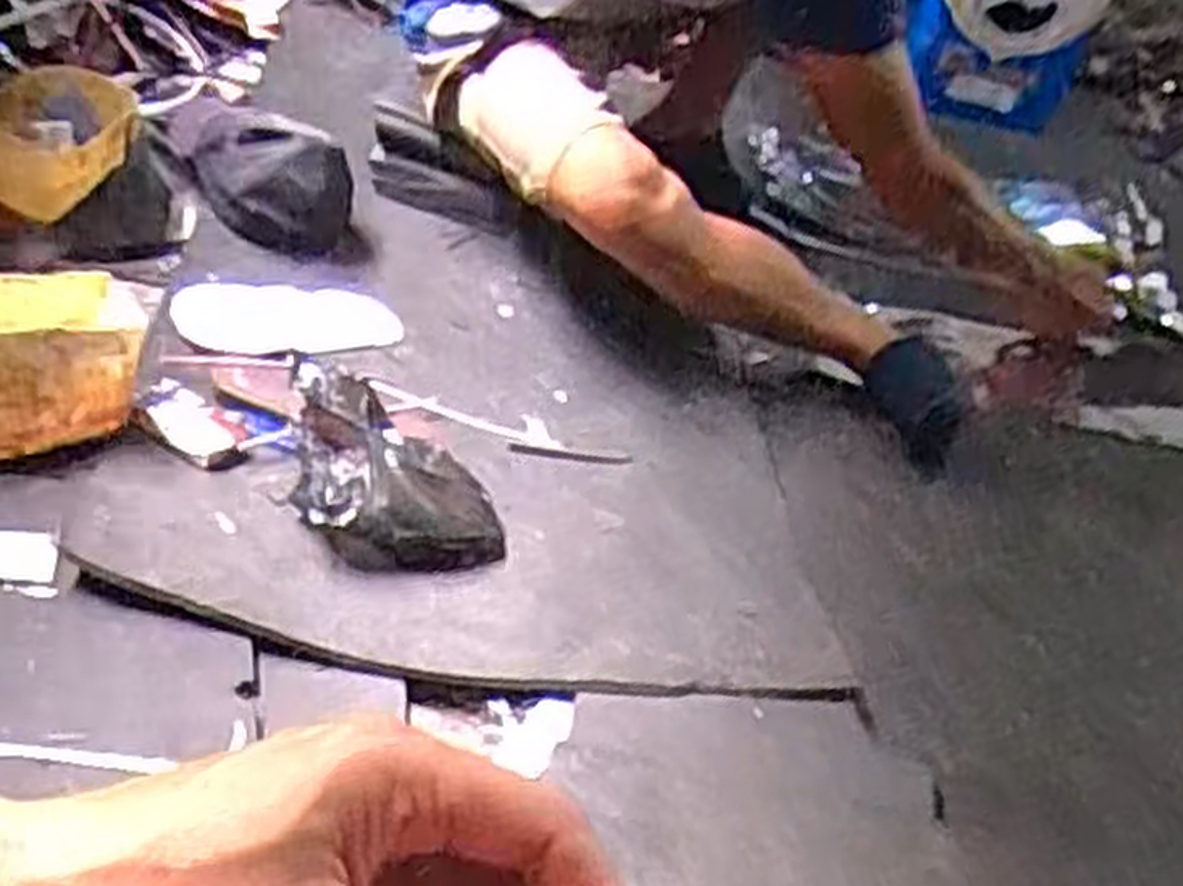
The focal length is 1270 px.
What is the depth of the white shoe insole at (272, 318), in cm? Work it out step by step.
Opposite edges: (169, 316), (403, 324)
Real size ≈ 23.9 cm
Size in pixels = sqrt((403 - 169)^2 + (324 - 316)^2) = 234 px
Distance = focal length * real size / size in pixels = 1270 * 23.9 / 234 = 129.7 cm
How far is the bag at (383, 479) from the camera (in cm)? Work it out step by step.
Opposite edges: (292, 374), (504, 557)
Real size ≈ 23.5 cm
Size in pixels = sqrt((504 - 292)^2 + (557 - 374)^2) = 280 px
Distance = focal length * real size / size in pixels = 1270 * 23.5 / 280 = 106.6 cm
